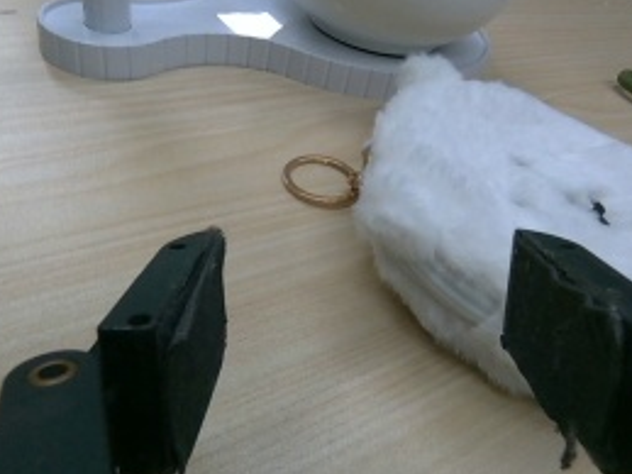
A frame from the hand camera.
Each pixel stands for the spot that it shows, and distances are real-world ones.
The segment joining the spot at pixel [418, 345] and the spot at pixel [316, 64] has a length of 155 mm.
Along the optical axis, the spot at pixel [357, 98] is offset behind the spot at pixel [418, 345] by 105 mm.
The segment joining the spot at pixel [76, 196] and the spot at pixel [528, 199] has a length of 146 mm.
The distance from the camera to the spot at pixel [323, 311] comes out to 158 mm.
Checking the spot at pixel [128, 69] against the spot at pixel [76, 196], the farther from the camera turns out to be the spot at pixel [128, 69].
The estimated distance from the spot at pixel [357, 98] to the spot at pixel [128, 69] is 107 mm.
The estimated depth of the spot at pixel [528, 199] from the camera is 168 mm.
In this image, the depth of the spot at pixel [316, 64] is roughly 255 mm.
